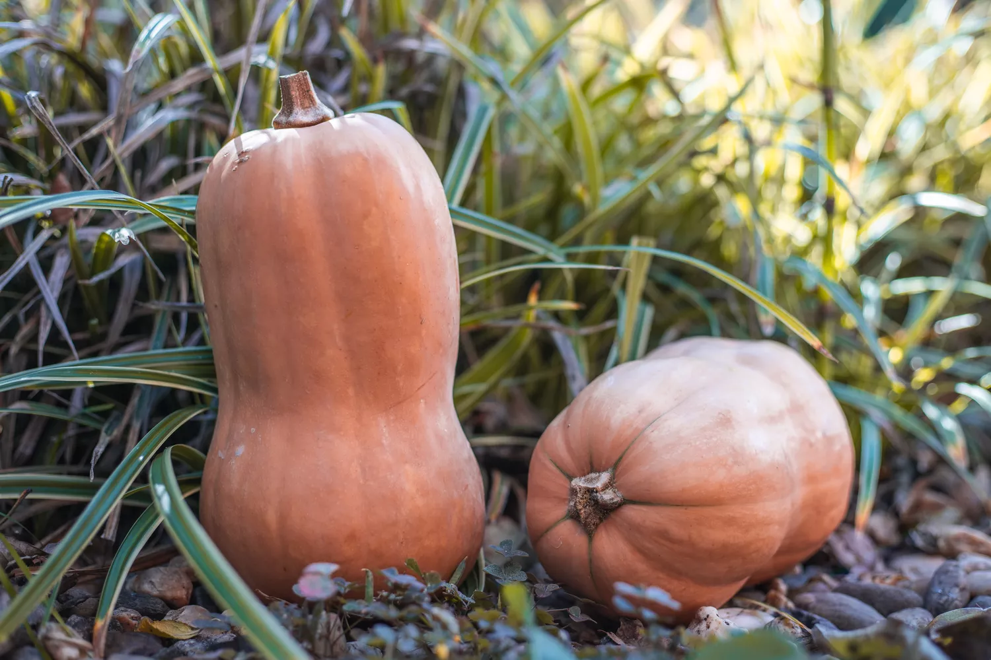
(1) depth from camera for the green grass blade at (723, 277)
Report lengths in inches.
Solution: Approximately 20.1 inches.
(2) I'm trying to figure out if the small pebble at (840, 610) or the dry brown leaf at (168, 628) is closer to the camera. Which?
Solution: The dry brown leaf.
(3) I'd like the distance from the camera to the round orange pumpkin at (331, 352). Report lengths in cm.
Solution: Approximately 45.6 centimeters.
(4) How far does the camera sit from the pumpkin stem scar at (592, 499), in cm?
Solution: Approximately 47.8 centimeters.
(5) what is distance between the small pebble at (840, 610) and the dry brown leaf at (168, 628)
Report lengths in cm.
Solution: Approximately 31.6 centimeters.
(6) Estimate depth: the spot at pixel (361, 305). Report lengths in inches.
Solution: Approximately 17.8 inches.
